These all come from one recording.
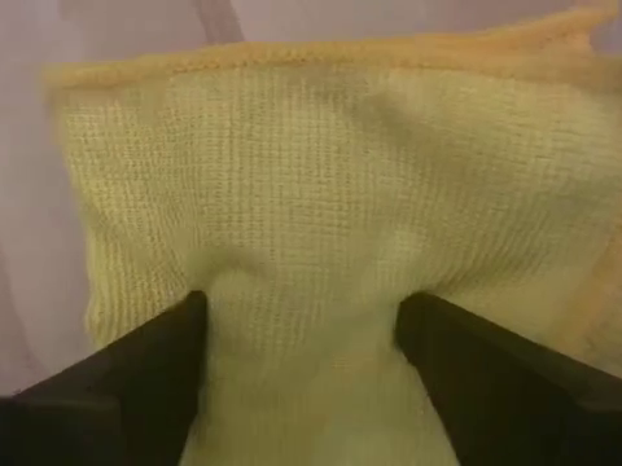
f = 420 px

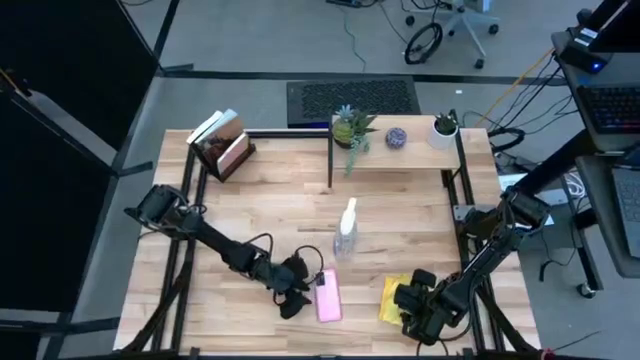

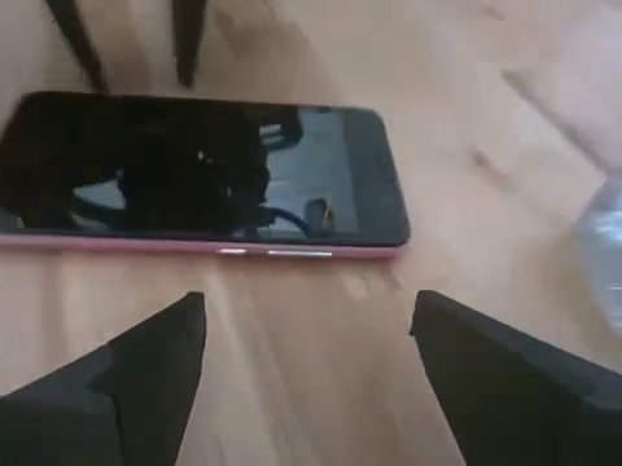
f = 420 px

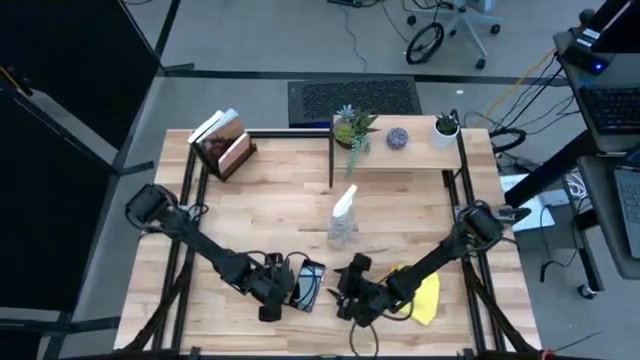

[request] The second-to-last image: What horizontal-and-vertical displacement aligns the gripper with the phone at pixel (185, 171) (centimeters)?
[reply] left: 4.1, then up: 2.4
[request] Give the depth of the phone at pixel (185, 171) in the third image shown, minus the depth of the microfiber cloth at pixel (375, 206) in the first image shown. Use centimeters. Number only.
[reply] 6.1
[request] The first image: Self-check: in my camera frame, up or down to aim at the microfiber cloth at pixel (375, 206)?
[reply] up
